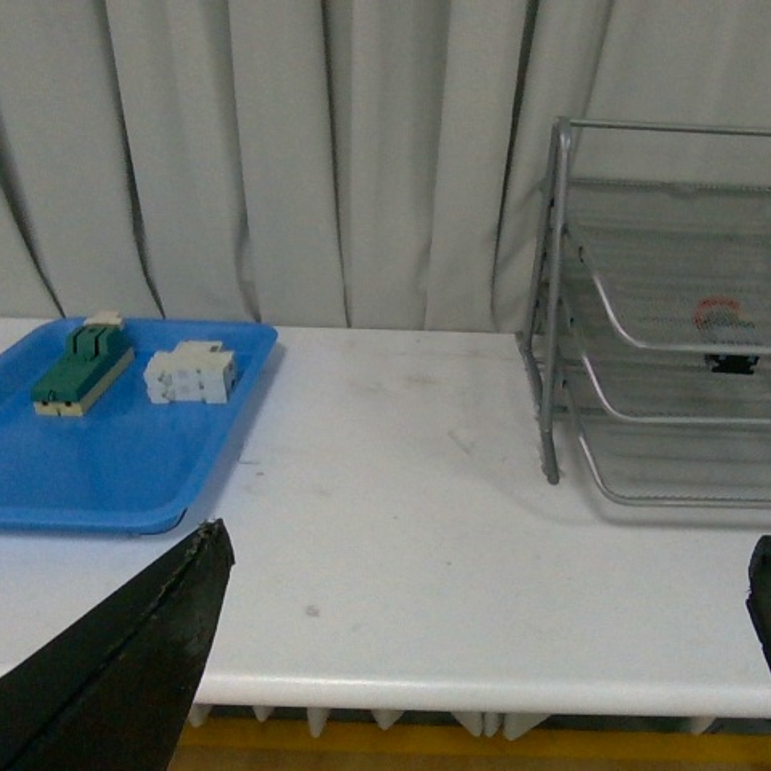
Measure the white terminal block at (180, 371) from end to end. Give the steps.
Physical size ≈ 8.6 cm
Edge pixels: (145, 371), (235, 371)
Size in the image = 235 - 145 = 90 px
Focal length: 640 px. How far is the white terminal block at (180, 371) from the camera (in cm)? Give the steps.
Depth = focal length * physical size / size in the image = 640 * 8.6 / 90 = 61.2 cm
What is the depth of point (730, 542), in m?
0.481
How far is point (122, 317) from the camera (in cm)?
77.1
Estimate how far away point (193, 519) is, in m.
0.490
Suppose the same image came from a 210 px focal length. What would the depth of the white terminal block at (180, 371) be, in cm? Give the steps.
Depth = focal length * physical size / size in the image = 210 * 8.6 / 90 = 20.1 cm
